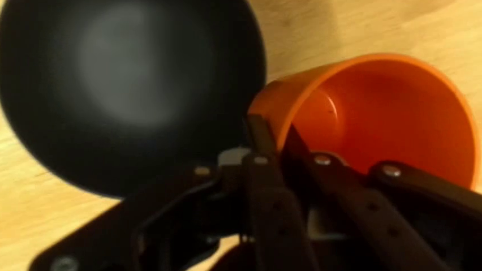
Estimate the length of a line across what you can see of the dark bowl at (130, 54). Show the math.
Actual size ≈ 16.4 cm
Edges: (1, 105), (250, 8)
Size in pixels = sqrt((250 - 1)^2 + (105 - 8)^2) = 267 px
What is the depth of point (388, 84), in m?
0.188
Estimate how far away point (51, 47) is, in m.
0.297
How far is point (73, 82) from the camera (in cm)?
31.7
